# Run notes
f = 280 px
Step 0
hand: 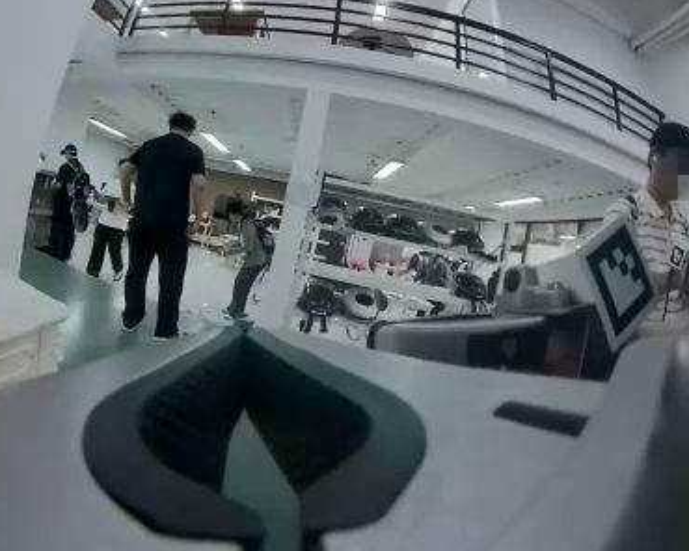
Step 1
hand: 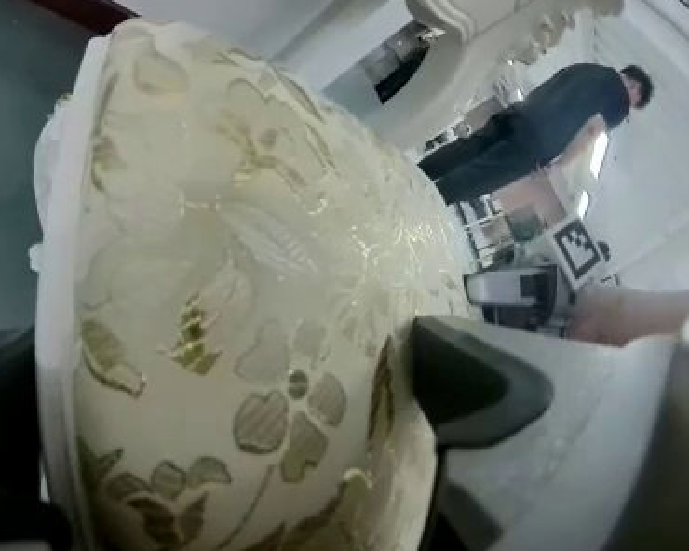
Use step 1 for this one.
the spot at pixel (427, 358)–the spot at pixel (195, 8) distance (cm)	74
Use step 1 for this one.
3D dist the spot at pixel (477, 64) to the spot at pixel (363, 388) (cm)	34
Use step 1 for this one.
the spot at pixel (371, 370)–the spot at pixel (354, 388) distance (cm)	1
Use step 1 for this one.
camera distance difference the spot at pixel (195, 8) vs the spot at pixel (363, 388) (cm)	26
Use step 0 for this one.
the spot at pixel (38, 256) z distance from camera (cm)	208
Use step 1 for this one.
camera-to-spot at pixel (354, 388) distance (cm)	11
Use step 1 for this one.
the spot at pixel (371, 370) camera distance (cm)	11
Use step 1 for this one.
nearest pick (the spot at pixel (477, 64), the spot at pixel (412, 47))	spot at pixel (477, 64)
